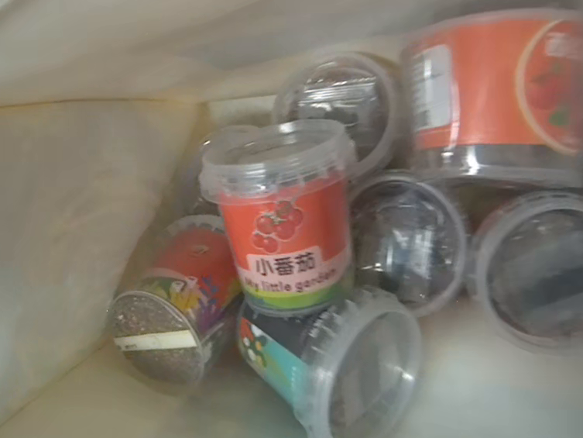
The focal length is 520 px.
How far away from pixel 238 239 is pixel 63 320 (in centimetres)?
9.0

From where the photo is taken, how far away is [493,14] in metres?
0.209

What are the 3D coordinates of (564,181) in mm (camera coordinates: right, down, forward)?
(111, -15, 225)

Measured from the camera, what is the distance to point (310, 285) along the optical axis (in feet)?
0.728

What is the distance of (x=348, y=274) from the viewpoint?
23.3 cm

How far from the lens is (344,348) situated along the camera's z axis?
0.709 feet

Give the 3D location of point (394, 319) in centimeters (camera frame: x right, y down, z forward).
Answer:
(4.2, 3.9, 22.8)

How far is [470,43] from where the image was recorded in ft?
0.708

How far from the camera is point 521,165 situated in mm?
220

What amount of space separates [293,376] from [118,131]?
134 millimetres

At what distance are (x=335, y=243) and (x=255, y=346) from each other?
56 millimetres

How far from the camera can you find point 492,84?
215mm

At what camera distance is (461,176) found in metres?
0.231

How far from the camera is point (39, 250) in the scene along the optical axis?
0.701 feet

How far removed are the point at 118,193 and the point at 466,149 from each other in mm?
162

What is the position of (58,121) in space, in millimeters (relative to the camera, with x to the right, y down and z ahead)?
(-100, -39, 212)
